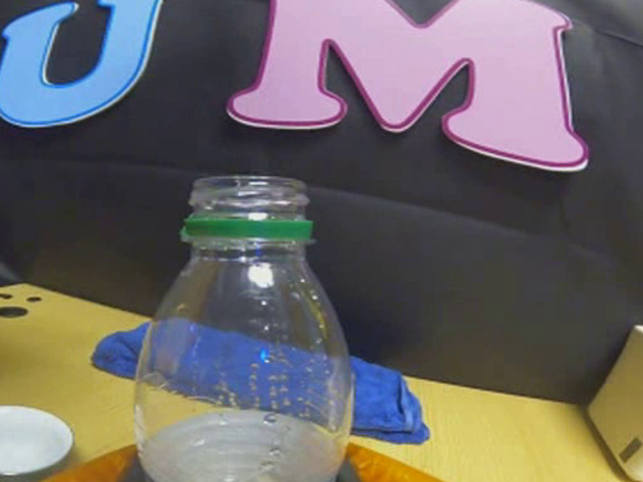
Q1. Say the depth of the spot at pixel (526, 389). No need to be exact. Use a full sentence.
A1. Seen from the camera, the spot at pixel (526, 389) lies at a depth of 48 centimeters.

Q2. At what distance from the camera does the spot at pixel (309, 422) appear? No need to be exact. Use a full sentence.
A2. Seen from the camera, the spot at pixel (309, 422) lies at a depth of 9 centimeters.

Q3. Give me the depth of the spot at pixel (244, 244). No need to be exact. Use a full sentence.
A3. The distance from the camera to the spot at pixel (244, 244) is 10 centimeters.

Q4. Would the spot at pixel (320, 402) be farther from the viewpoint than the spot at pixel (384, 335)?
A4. no

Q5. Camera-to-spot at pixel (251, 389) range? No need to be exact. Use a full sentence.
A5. The z-distance from the camera to the spot at pixel (251, 389) is 9 centimeters.

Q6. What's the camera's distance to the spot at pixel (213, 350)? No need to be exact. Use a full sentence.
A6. Relative to the camera, the spot at pixel (213, 350) sits at a depth of 9 centimeters.

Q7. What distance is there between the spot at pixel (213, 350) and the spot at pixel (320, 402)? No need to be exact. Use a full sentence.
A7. The distance from the spot at pixel (213, 350) to the spot at pixel (320, 402) is 3 centimeters.

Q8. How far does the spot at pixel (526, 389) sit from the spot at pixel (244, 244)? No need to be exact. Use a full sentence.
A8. The real-world distance between the spot at pixel (244, 244) and the spot at pixel (526, 389) is approximately 56 centimeters.

